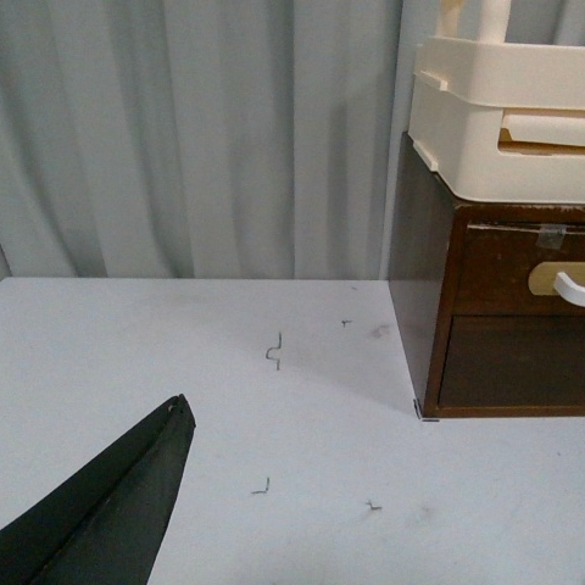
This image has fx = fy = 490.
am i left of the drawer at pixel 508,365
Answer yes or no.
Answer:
yes
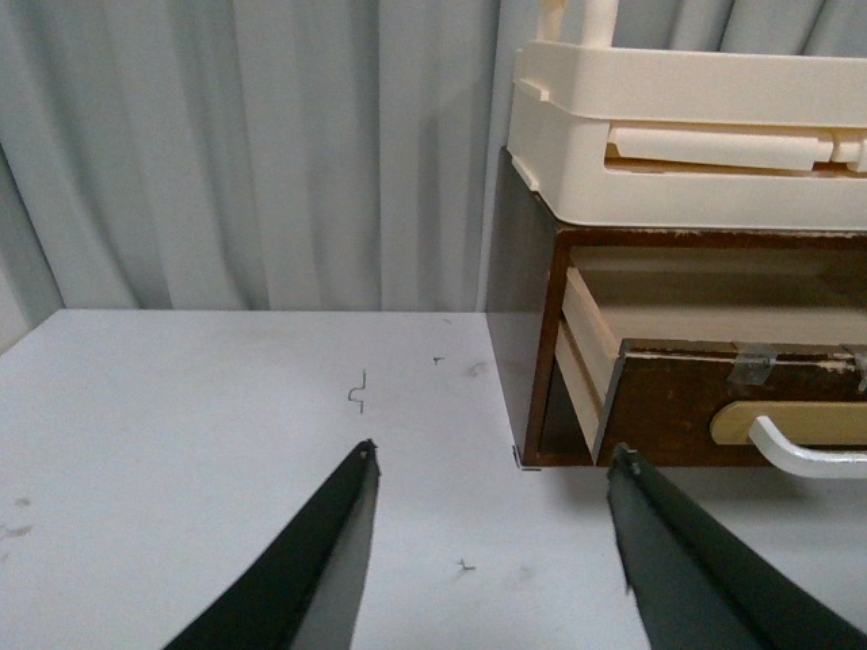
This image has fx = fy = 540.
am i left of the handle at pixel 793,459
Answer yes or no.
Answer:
yes
